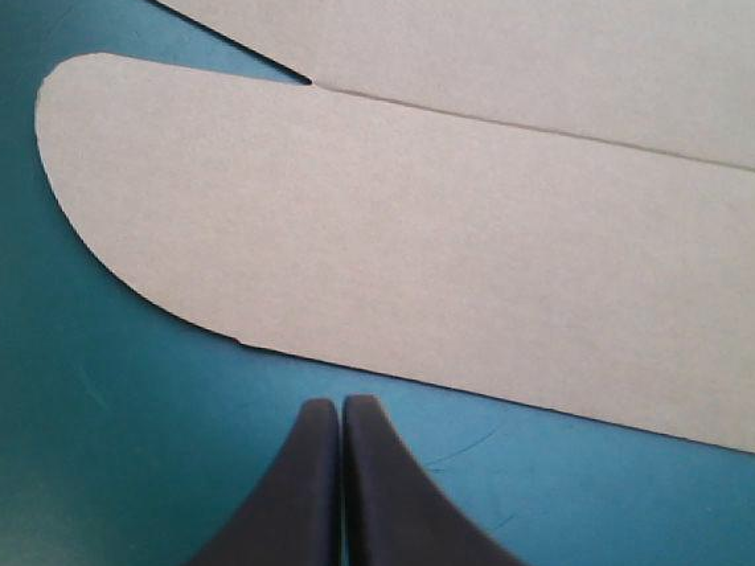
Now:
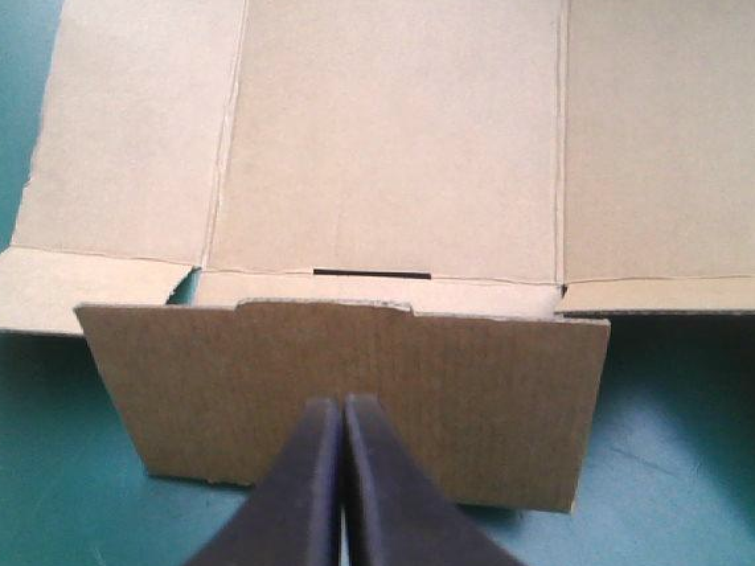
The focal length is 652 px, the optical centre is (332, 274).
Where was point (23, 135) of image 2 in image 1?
out of view
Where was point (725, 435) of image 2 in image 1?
out of view
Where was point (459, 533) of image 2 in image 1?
on the gripper
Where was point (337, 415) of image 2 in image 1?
on the gripper
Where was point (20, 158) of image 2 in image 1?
out of view
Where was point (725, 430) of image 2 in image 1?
out of view
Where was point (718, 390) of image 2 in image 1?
out of view
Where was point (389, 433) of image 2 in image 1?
on the gripper
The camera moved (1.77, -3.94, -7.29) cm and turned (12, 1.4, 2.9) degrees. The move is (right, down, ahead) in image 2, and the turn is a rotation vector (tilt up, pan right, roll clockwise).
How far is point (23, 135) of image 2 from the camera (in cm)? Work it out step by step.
In image 1: out of view, so can't triangulate
Estimated depth ≈ 36.9 cm
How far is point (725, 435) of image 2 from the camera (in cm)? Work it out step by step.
In image 1: out of view, so can't triangulate
Estimated depth ≈ 31.3 cm
